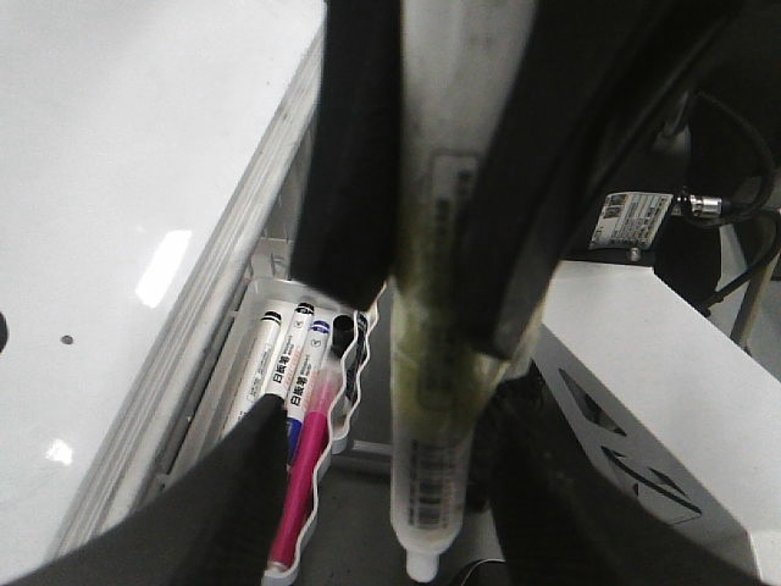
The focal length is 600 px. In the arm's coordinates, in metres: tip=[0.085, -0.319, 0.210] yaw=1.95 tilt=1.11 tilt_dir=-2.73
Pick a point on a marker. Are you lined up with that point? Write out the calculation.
Marker: pixel (250, 383)
Spot straight below the gripper: (388, 439)
Offset right in the picture: about -0.097 m
Offset up in the picture: about 0.162 m
Picture right, in the arm's axes = (cos(yaw), sin(yaw)) = (cos(1.95), sin(1.95)) = (-0.370, 0.929)
Picture up, in the arm's axes = (-sin(yaw), cos(yaw)) = (-0.929, -0.370)
Move = offset right * picture right + offset up * picture up = -0.097 * (-0.370, 0.929) + 0.162 * (-0.929, -0.370) = (-0.115, -0.150) m
Goal = tip + move = (0.085, -0.319) + (-0.115, -0.150) = (-0.030, -0.469) m
Distance to move = sqrt((-0.115)^2 + (-0.150)^2) = 0.189 m
Lined up (within 0.02 m)? 0.189 >= 0.02, so no
